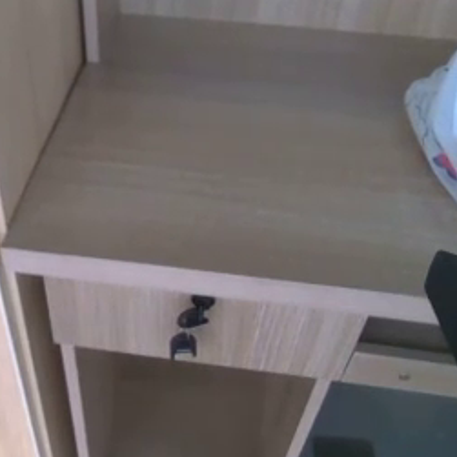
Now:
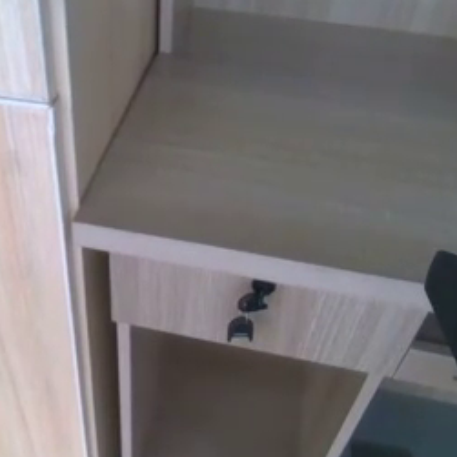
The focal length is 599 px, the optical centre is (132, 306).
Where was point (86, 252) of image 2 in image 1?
[20, 277]
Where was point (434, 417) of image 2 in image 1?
[391, 406]
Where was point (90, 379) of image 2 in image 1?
[38, 403]
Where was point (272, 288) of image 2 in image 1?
[211, 302]
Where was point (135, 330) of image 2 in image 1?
[79, 351]
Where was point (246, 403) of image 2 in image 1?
[205, 408]
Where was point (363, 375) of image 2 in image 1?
[311, 381]
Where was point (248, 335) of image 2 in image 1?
[191, 350]
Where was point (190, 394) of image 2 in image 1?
[148, 403]
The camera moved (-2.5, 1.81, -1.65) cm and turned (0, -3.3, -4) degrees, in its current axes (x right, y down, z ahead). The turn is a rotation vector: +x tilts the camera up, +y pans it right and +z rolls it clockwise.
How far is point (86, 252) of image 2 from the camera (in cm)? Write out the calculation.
In image 1: (20, 277)
Lens distortion: small
Without the rotation = (20, 277) rotated by (0, 3.3, 4) degrees = (58, 271)
Shift in x = 58 - 86 = -28 px
Pixels from centre = 58 - 132 = -74 px
Depth = (focal length · move right - pixels from centre · move ahead) / shift = (599 · (-2.5) - (-74) · (-1.65)) / (-28) = (-1497.5 - 122.1) / (-28) = -1619.6 / (-28) = 57.8 cm
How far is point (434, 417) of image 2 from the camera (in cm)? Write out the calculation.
In image 1: (391, 406)
Lens distortion: small
Without the rotation = (391, 406) rotated by (0, 3.3, 4) degrees = (425, 428)
Shift in y = 428 - 417 = 11 px
Pixels from centre = 428 - 306 = 122 px
Depth = (focal length · move down - pixels from centre · move ahead) / shift = (599 · 1.81 - 122 · (-1.65)) / 11 = (1084.19 - (-201.3)) / 11 = 1285.49 / 11 = 116.9 cm
